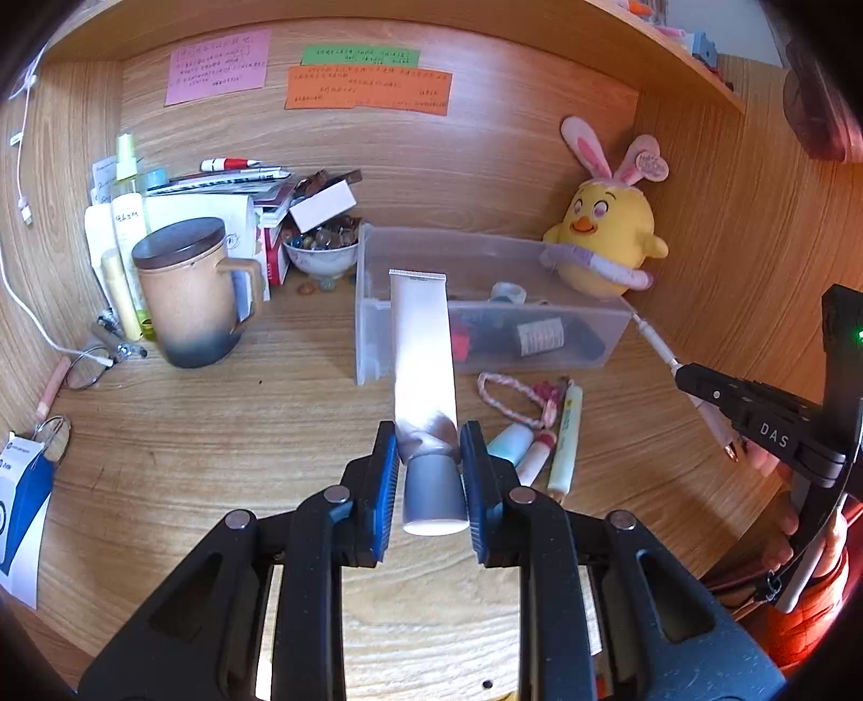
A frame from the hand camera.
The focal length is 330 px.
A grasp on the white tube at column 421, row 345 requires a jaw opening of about one inch.
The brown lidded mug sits eight inches from the camera.
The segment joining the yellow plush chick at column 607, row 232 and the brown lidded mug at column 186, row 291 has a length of eighteen inches.
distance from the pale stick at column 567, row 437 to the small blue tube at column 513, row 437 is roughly two inches
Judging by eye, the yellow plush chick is fifteen inches from the camera.
